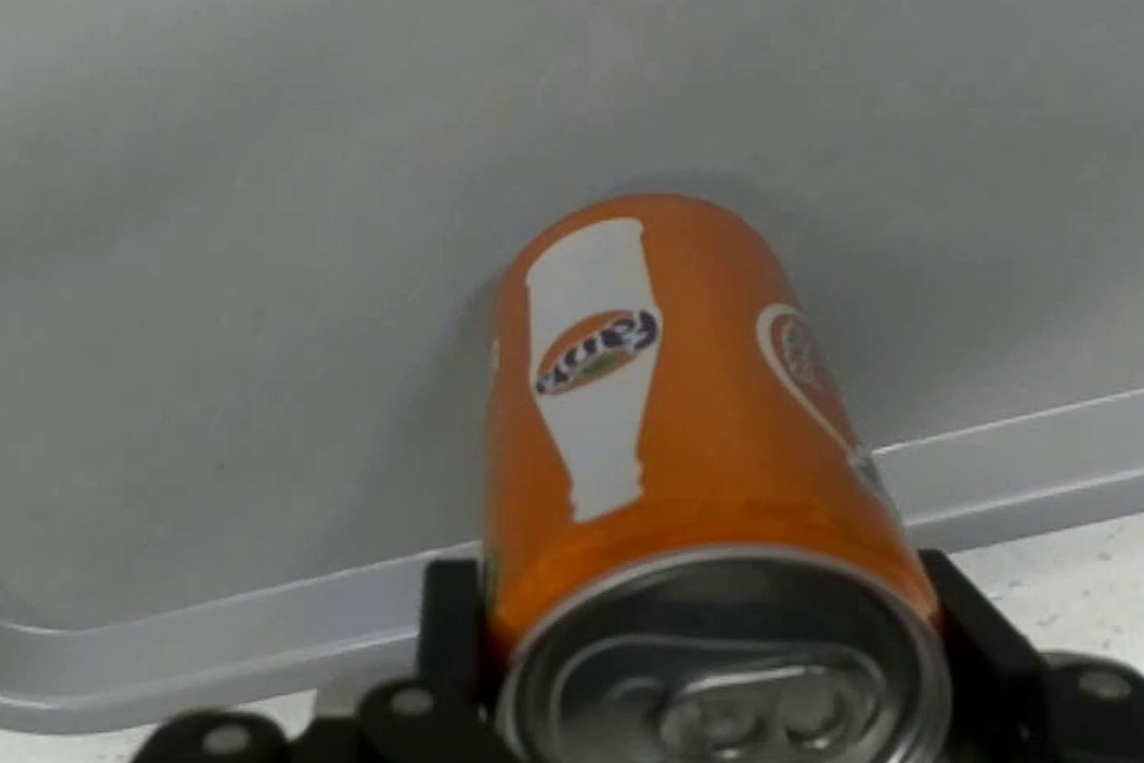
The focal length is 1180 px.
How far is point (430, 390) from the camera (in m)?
0.250
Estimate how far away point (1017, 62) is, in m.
0.212
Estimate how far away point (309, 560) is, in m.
0.275
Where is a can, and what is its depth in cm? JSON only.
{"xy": [713, 608], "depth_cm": 14.1}
